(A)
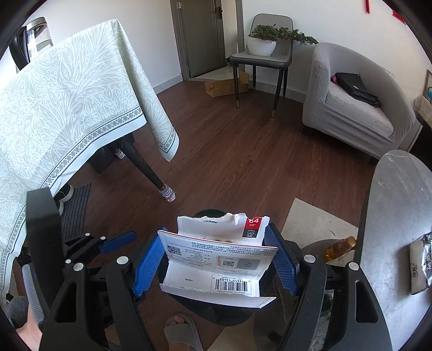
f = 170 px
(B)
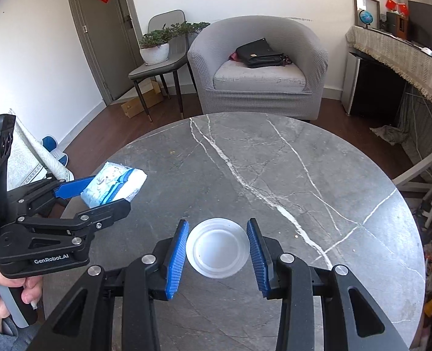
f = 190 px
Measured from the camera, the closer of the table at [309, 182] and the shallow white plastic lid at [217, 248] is the shallow white plastic lid.
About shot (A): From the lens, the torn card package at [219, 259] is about 10.0 centimeters away.
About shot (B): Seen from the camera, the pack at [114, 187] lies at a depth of 15.5 centimeters.
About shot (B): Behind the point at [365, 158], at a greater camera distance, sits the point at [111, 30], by 136.6 centimeters.
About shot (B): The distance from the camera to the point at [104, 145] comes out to 132.8 centimeters.
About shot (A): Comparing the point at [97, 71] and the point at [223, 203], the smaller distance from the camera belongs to the point at [97, 71].
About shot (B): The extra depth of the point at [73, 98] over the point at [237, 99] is 57.2 centimeters.
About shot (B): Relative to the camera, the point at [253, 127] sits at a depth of 27.3 centimeters.
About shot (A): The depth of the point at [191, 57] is 169.7 centimeters.
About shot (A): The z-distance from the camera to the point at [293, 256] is 7.6 centimeters.
